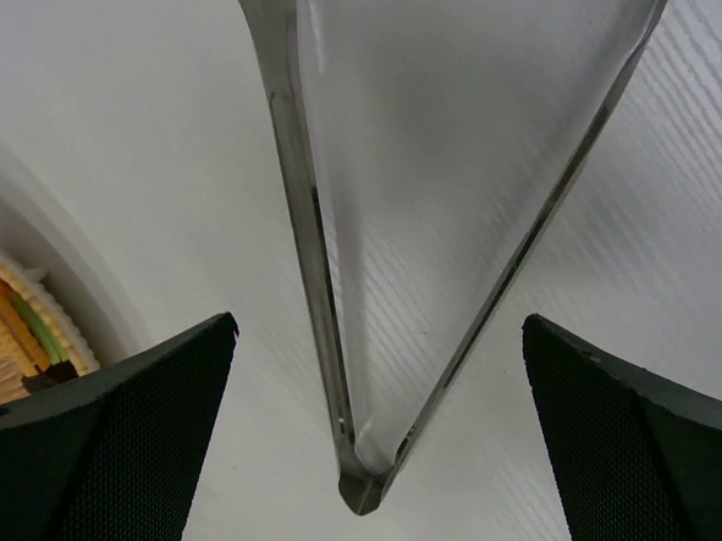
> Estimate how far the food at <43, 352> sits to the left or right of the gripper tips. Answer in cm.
left: 16.9 cm
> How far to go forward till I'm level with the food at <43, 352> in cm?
approximately 3.6 cm
